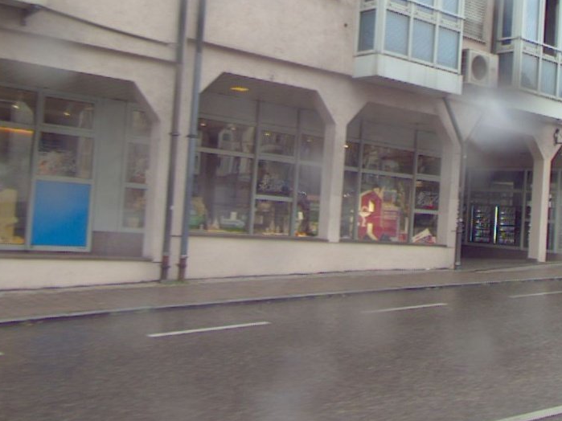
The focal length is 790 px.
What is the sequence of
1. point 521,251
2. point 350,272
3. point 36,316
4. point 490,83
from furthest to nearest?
point 521,251, point 490,83, point 350,272, point 36,316

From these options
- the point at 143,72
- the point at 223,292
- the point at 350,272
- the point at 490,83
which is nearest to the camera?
the point at 223,292

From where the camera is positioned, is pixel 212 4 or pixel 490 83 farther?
pixel 490 83

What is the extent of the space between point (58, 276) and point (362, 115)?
867 cm

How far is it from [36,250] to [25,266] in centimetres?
25

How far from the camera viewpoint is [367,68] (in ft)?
45.1

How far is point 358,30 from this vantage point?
14167 millimetres

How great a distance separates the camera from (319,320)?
555 inches

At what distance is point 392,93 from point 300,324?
181 inches

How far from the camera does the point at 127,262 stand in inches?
463

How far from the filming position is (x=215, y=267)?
12734 mm

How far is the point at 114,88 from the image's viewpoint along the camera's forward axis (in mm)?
13725

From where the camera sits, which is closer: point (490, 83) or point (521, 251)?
point (490, 83)

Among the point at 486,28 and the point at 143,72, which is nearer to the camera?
the point at 143,72

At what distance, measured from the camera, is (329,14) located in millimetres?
13777

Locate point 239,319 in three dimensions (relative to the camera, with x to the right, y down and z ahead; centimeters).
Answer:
(-67, 169, 1296)

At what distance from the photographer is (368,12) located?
14103 mm

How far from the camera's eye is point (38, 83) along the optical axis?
1300cm

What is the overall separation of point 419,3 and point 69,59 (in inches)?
265

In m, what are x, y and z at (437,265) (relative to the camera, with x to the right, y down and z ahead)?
(3.02, 1.02, 15.25)

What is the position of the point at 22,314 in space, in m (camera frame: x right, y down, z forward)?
(-3.46, 1.33, 10.75)

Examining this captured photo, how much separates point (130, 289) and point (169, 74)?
322 cm

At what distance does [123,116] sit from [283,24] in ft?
10.6
